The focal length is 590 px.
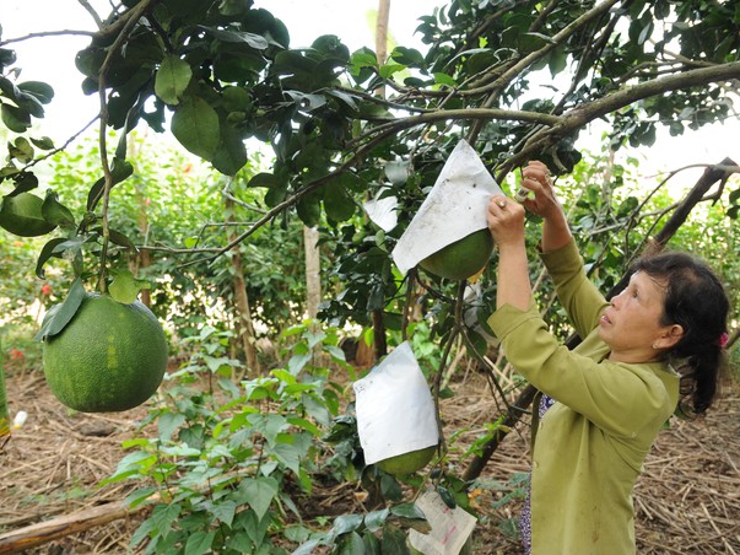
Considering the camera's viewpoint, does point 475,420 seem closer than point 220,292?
Yes

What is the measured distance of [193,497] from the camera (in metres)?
2.23

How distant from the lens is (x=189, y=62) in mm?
903

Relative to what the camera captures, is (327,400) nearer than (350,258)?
No

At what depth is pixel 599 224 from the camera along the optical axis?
2.69 meters

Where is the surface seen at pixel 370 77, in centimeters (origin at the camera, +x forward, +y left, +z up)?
(134, 0, 45)

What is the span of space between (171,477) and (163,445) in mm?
730

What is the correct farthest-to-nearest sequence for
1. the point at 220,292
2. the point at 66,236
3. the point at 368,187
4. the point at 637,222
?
the point at 220,292 > the point at 637,222 > the point at 368,187 > the point at 66,236

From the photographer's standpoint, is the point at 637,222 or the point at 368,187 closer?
the point at 368,187

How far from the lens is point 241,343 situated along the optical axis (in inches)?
220

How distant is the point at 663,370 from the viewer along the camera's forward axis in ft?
4.43

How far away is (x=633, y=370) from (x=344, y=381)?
434 centimetres

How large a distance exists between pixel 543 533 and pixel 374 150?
98 centimetres

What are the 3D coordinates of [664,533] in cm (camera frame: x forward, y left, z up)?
(270, -135, -117)

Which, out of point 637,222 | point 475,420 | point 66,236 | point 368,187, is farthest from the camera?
point 475,420

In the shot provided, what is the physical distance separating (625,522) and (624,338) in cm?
41

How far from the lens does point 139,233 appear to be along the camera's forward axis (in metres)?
5.43

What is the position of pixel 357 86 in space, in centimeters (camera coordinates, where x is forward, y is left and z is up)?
(126, 3, 40)

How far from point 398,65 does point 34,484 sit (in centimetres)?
323

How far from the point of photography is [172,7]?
808mm

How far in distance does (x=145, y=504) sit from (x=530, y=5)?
8.33ft

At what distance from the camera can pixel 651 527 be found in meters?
2.74

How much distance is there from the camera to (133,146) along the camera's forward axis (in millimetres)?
5866
